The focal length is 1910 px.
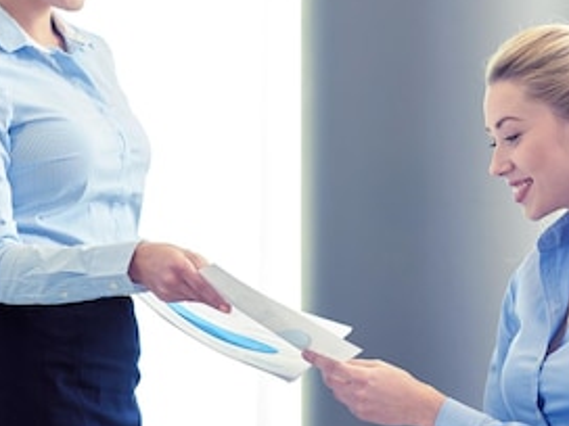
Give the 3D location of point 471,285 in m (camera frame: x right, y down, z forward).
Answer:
(0.37, 0.14, 3.75)

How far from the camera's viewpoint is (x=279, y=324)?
2.54m

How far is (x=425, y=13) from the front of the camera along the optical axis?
3802 millimetres

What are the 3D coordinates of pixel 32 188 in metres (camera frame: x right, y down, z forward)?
(-0.38, -0.04, 2.86)

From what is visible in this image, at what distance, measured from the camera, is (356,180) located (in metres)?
3.81

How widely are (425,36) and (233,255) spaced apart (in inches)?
37.3

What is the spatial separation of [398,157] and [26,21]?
1.03 metres

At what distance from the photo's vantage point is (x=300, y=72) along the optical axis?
14.0 ft

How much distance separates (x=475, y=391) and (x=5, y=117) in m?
1.29

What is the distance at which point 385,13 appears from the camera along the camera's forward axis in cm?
383

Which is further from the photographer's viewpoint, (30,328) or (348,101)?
(348,101)

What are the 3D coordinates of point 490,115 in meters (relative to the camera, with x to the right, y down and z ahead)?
(0.32, -0.15, 3.00)

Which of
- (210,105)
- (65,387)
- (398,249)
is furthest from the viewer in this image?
(210,105)

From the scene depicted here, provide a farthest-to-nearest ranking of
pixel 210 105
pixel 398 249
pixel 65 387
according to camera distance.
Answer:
pixel 210 105, pixel 398 249, pixel 65 387

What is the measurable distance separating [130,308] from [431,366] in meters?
1.05

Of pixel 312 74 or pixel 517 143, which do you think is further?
pixel 312 74

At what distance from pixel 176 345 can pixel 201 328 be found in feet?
5.99

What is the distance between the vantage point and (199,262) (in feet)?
8.98

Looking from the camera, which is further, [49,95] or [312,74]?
[312,74]

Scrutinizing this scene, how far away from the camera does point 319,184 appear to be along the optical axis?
3.85 metres

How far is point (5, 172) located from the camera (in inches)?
112

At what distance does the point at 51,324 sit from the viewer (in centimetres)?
278

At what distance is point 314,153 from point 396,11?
0.33 m
